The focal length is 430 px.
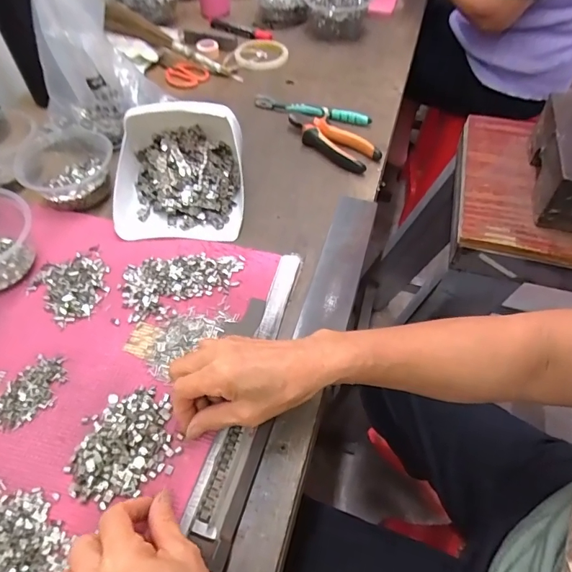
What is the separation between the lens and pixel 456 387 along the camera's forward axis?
365mm

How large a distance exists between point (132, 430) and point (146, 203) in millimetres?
287

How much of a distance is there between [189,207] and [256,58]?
433 millimetres

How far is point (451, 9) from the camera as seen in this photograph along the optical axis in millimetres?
1036

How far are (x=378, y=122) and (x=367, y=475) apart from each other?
0.783 meters

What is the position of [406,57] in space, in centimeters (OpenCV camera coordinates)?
(22.4, -42.4, 80.0)

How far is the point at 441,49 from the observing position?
3.634 ft

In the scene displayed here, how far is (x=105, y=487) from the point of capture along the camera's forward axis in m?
0.339

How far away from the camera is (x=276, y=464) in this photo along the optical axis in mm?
363

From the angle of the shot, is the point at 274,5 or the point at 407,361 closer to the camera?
the point at 407,361

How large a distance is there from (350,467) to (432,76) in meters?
1.028

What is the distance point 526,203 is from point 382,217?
0.986 m

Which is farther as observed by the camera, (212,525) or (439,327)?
(439,327)

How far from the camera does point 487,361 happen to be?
0.351 meters

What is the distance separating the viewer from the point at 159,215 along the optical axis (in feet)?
1.737

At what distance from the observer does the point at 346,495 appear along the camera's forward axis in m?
0.999

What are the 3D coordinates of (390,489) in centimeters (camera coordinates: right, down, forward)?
(24.2, 47.0, 99.7)

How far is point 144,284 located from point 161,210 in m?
0.113

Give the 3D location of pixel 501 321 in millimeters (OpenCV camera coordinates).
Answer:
(188, 31, 376)

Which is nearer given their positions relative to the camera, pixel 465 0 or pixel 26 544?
pixel 26 544

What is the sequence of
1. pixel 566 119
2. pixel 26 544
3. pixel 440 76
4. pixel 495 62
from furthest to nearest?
1. pixel 440 76
2. pixel 495 62
3. pixel 566 119
4. pixel 26 544

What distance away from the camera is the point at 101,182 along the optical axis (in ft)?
1.744

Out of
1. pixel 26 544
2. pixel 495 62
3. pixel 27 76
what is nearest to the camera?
pixel 26 544
